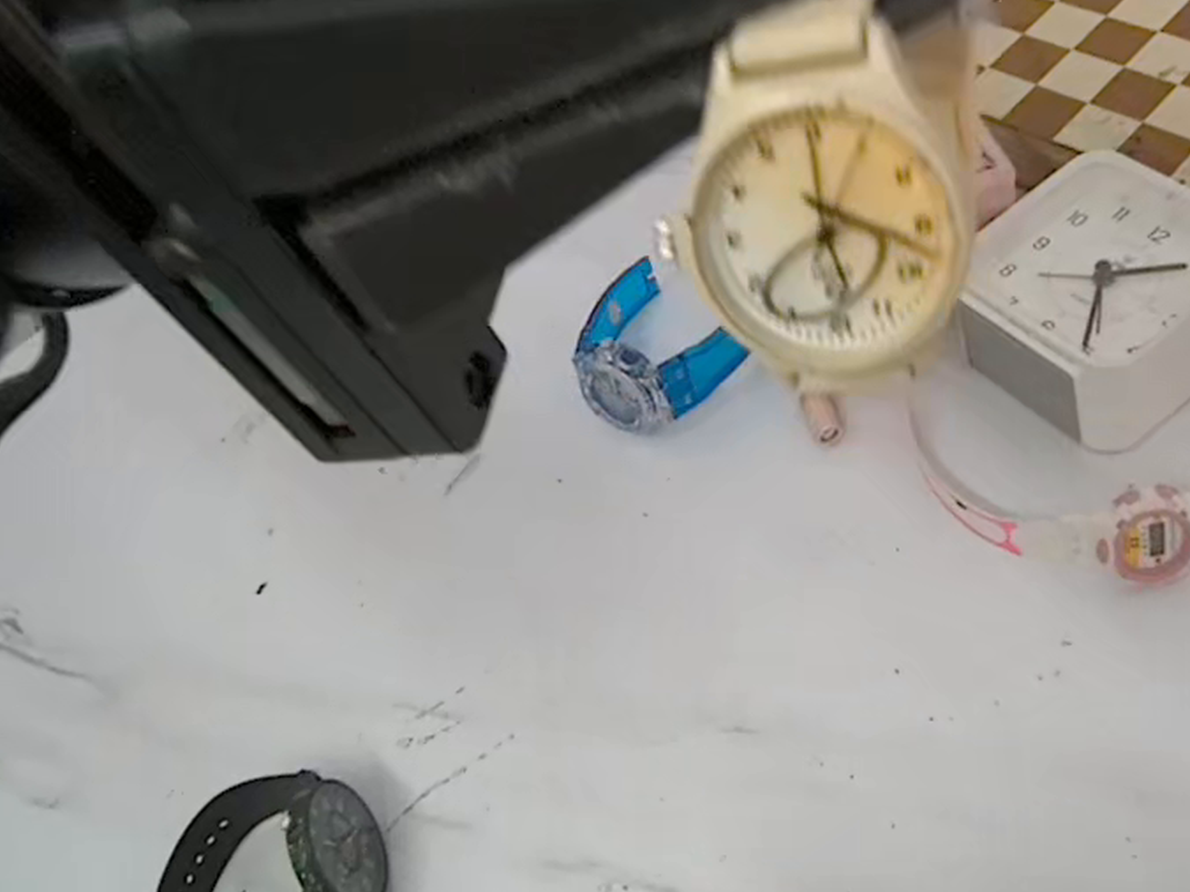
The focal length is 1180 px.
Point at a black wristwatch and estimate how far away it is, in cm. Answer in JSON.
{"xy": [339, 857], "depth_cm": 36.1}
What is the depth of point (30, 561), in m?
0.51
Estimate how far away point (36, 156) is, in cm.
11.9
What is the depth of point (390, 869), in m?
0.38
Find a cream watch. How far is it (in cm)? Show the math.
Position in the image: (822, 233)
Edges: (777, 371), (887, 28)
Size in the image = √((887 - 777)² + (371 - 28)²) = 360 px
Physical size ≈ 3.5 cm
Depth = focal length × physical size / size in the image = 1180 × 3.5 / 360 = 11.5 cm
